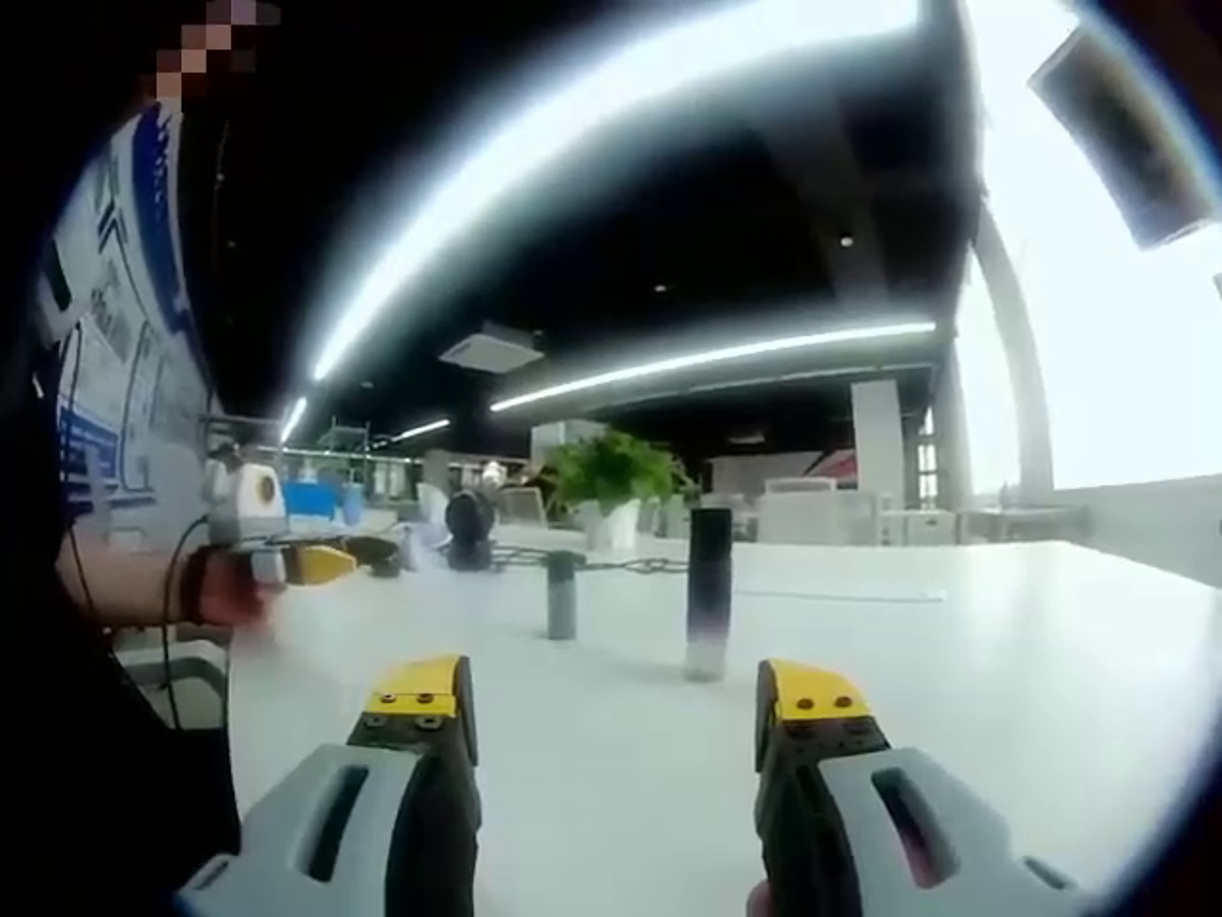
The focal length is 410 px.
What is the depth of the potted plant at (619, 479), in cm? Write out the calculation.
Real span: about 27.3 cm
Endpoints: (575, 511), (663, 449)
Span in pixels = sqrt((663 - 575)^2 + (511 - 449)^2) = 108 px
Depth = focal length * real span / span in pixels = 410 * 27.3 / 108 = 103.6 cm
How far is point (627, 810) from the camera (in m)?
0.124
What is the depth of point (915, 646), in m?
0.257
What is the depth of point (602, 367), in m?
4.528
